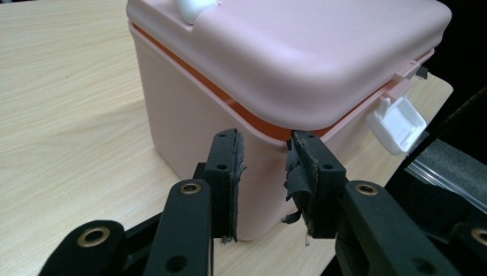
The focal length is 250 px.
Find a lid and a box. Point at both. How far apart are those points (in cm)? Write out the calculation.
Lid: at (298, 55), depth ≈ 9.0 cm
Box: at (268, 67), depth ≈ 8.9 cm
Gap across the image ≈ 1.2 cm
Depth gap = 9.0 - 8.9 = 0.1 cm
Total distance = √(gap across the image² + depth gap²) = √(1.2² + 0.1²) = 1.2 cm
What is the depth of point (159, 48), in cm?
14.5
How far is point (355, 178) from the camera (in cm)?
26.7
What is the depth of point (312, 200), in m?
0.076
